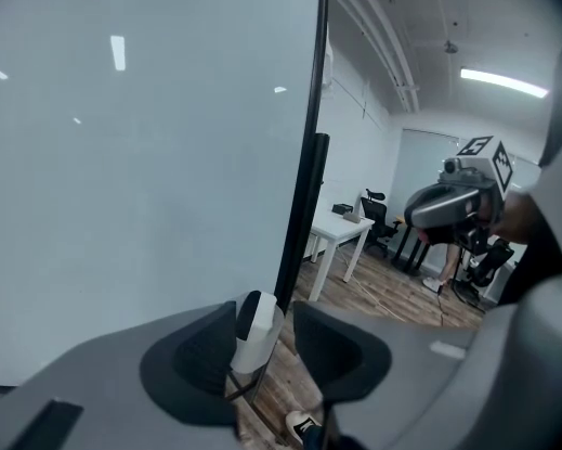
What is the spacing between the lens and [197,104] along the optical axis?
0.319 feet

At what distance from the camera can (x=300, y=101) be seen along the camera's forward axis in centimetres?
16.3

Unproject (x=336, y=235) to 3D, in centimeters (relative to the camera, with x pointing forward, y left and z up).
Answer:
(108.7, -37.2, -7.3)

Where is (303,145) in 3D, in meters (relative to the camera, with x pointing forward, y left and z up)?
(0.191, -0.030, 0.098)

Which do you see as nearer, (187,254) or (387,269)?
(187,254)

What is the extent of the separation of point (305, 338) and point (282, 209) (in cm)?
15.0

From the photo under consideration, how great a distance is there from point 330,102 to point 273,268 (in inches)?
74.46

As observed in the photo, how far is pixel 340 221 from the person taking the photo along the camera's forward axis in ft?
4.634

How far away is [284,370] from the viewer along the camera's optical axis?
85.4cm

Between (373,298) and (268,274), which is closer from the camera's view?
(268,274)

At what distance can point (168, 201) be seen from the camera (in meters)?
0.110

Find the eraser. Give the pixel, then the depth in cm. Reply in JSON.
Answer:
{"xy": [262, 316], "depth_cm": 16.8}

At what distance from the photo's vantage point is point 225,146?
127 millimetres

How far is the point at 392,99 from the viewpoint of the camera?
2499 millimetres

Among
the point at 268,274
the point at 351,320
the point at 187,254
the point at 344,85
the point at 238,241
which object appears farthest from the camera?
the point at 344,85

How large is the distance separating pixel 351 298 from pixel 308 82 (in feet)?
6.255

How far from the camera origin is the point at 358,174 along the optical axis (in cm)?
233.8

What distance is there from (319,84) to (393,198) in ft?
12.552
